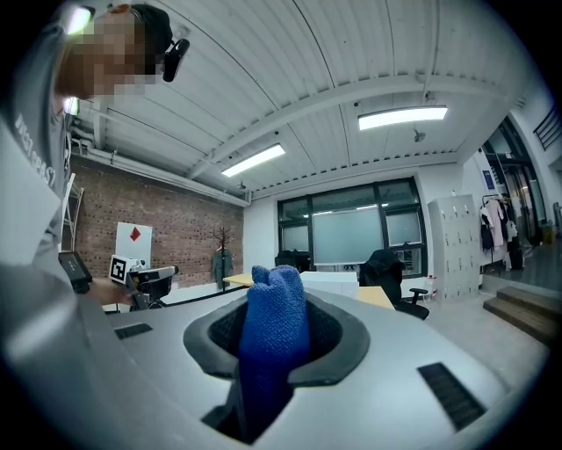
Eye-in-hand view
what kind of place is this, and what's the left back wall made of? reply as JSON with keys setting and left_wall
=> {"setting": "indoor office or workshop", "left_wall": "brick"}
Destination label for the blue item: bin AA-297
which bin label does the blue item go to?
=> bin AA-297
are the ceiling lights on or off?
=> on
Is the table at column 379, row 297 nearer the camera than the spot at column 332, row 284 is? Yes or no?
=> No
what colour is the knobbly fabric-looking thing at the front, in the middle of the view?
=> It's blue.
